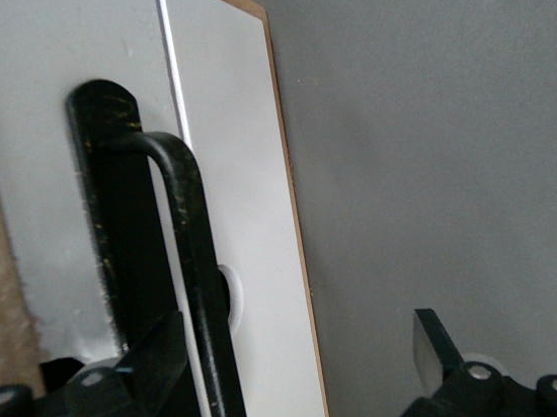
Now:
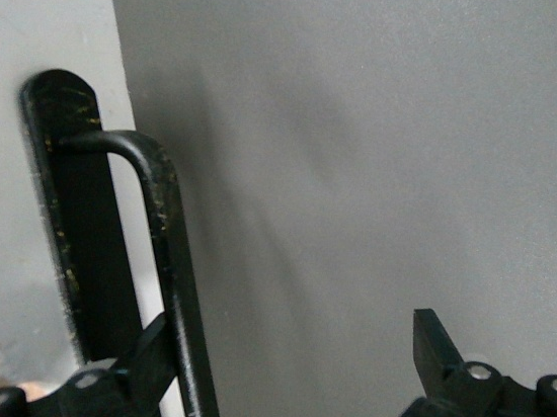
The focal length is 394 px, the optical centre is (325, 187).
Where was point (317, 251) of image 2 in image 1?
[510, 241]
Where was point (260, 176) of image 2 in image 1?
[444, 161]
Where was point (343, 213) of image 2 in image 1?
[544, 198]
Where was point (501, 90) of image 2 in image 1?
out of view
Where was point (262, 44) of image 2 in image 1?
[451, 17]
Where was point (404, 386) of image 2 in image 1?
out of view
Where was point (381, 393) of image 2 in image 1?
out of view
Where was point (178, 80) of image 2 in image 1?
[353, 64]
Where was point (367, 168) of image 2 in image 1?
out of view
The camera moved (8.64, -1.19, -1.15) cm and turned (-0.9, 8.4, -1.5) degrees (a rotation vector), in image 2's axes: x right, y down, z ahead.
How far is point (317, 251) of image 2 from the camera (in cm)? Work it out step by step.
In image 1: (510, 241)
Lens distortion: small
Without the rotation = (510, 241) rotated by (0.9, -8.4, 1.5) degrees = (442, 236)
Disparity in x = 442 - 317 = 125 px
Pixels from centre = 442 - 325 = 117 px
Depth = (focal length * move right - pixels from centre * move ahead) / disparity = (394 * 8.64 - 117 * (-1.15)) / 125 = (3404.16 - (-134.55)) / 125 = 3538.71 / 125 = 28.3 cm
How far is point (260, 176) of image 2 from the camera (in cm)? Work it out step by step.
In image 1: (444, 161)
Lens distortion: small
Without the rotation = (444, 161) rotated by (0.9, -8.4, 1.5) degrees = (384, 158)
Disparity in x = 384 - 260 = 124 px
Pixels from centre = 384 - 325 = 59 px
Depth = (focal length * move right - pixels from centre * move ahead) / disparity = (394 * 8.64 - 59 * (-1.15)) / 124 = (3404.16 - (-67.85)) / 124 = 3472.01 / 124 = 28.0 cm
